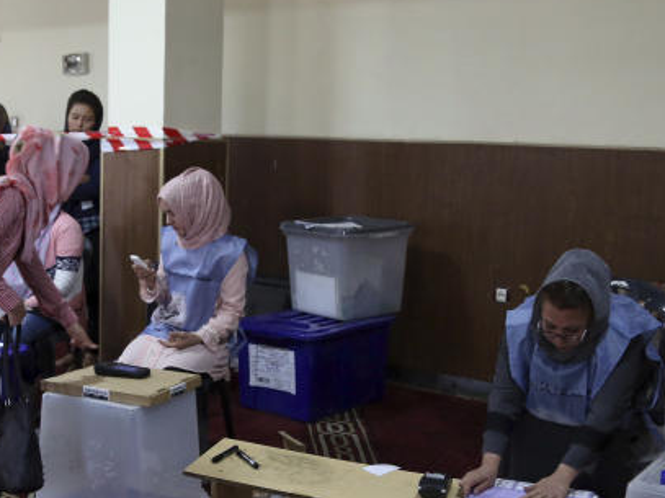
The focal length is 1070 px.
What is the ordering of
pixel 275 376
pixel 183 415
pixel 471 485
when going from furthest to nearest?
pixel 275 376
pixel 183 415
pixel 471 485

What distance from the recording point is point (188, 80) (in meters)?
5.60

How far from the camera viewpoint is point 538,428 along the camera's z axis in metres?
3.54

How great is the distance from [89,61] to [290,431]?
3.58 meters

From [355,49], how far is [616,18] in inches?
55.3

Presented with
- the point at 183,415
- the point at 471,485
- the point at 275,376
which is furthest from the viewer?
the point at 275,376

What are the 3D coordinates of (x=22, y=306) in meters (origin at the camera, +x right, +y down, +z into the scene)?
(-1.03, 0.19, 3.46)

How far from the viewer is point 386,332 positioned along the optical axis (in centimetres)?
572

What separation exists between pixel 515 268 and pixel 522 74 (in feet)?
3.20

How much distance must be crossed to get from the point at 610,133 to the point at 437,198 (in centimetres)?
93

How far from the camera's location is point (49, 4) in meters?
7.68

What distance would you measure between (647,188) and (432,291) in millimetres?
1227

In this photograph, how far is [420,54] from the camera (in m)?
5.92

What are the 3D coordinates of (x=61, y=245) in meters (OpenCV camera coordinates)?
(-1.19, -0.02, 4.60)

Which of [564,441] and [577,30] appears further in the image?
[577,30]

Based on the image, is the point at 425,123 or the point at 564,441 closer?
the point at 564,441

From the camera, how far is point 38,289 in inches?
148

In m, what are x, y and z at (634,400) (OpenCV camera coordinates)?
(0.90, 0.46, 3.41)

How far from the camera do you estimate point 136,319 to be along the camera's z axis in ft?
18.7

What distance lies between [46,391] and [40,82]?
15.1ft

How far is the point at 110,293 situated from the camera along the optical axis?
574cm

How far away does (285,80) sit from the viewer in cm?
635

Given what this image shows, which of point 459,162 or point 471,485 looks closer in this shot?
point 471,485
